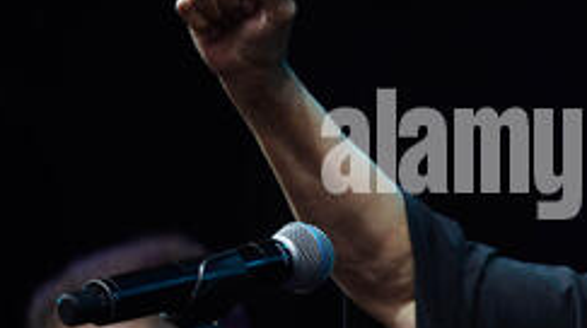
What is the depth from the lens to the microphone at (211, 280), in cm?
414.7
